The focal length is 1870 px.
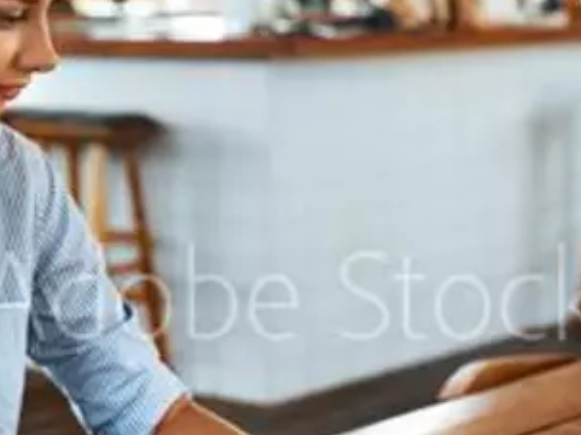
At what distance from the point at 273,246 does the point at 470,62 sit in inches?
41.4

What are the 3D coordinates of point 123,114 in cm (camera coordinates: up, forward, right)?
(29, 518, -46)

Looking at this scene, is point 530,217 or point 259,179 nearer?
point 259,179

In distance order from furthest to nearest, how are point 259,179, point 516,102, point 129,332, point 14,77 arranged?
1. point 516,102
2. point 259,179
3. point 129,332
4. point 14,77

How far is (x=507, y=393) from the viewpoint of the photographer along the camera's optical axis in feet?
7.12

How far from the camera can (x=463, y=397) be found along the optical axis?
2.18 metres

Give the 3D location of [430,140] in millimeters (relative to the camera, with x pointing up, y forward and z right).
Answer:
(229, 5645, 418)

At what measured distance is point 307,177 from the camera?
17.0 ft

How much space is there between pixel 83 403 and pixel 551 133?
15.0 ft

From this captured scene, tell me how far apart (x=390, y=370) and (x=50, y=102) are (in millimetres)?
1277

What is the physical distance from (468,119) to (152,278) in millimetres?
1187

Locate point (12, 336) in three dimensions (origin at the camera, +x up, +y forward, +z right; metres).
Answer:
(-0.11, 1.68, -0.25)

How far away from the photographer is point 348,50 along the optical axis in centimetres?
508

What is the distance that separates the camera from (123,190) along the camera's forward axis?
5319mm

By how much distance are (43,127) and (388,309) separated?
1184 millimetres

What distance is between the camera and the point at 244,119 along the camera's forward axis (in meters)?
5.06

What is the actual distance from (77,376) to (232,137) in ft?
10.8

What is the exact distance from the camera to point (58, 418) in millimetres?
4880

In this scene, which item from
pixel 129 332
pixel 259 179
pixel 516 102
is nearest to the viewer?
pixel 129 332

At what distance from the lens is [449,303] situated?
5834 mm

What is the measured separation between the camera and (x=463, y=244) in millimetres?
5867

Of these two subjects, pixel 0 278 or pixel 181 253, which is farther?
pixel 181 253

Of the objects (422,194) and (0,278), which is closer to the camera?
(0,278)
